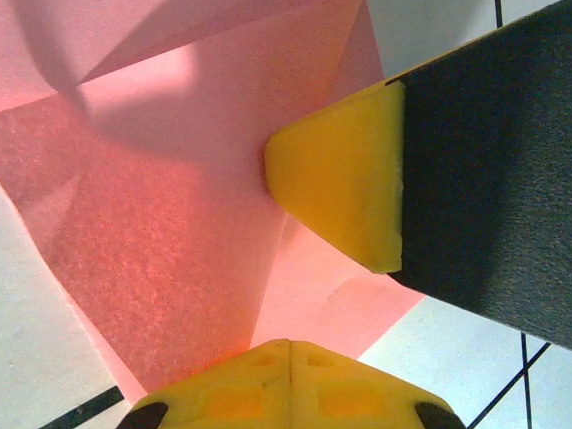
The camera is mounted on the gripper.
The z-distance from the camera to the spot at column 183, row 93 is 8.3cm.
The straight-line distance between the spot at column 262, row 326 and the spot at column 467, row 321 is 9.5cm.
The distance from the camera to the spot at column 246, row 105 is 9.1cm.
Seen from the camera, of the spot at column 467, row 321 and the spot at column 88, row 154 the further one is the spot at column 467, row 321.
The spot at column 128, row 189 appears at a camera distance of 7.9cm.
